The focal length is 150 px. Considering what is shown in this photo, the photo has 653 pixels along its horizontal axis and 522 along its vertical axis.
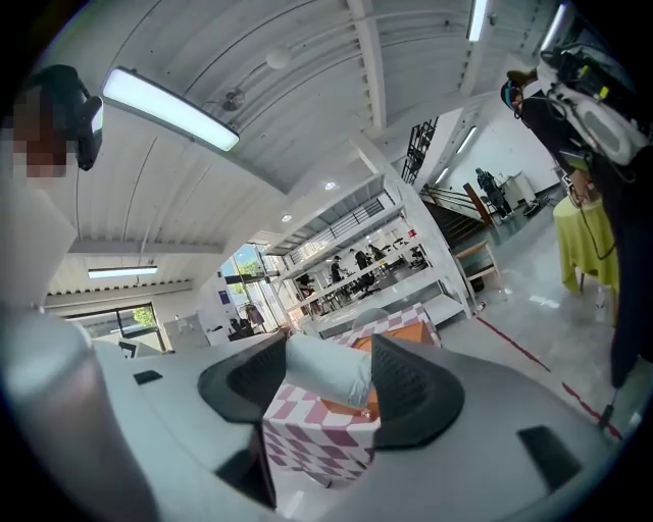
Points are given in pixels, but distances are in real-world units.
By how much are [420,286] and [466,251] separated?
2.009ft

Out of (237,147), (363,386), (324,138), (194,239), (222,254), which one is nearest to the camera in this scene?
(363,386)

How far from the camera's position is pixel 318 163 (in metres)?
2.331

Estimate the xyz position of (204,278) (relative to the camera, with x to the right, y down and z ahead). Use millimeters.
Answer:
(-3463, 518, 3595)

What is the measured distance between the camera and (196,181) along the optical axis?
1.483 meters

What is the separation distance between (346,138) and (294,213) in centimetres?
584.8

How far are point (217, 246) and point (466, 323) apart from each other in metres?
4.408

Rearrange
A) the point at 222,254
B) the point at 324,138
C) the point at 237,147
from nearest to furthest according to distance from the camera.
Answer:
the point at 237,147
the point at 324,138
the point at 222,254

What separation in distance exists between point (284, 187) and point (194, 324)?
4.077 m

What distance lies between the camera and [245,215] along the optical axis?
2673mm

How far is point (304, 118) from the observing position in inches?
59.37

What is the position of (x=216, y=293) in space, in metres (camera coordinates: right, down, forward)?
(-3.629, 1.064, 4.291)

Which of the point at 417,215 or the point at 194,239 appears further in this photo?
the point at 194,239

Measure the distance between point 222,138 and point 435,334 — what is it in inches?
74.83

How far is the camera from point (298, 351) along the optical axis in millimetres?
90

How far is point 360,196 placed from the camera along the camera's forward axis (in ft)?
6.262

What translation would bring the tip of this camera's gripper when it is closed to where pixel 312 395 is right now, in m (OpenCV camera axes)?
(-0.046, 0.383, 0.297)

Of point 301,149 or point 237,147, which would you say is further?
point 301,149

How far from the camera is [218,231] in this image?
2644 millimetres

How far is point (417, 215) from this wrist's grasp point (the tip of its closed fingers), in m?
1.980

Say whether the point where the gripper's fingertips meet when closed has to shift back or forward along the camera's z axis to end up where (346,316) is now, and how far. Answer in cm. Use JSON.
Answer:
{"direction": "forward", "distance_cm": 170.2}

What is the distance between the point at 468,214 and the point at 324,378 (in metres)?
5.689

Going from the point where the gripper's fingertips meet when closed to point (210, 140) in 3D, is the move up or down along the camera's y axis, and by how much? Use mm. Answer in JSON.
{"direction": "up", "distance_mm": 1076}

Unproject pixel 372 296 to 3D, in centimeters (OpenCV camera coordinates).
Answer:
(63.2, 52.0, 215.4)

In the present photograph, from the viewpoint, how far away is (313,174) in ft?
7.778

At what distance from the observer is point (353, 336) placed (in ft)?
2.441
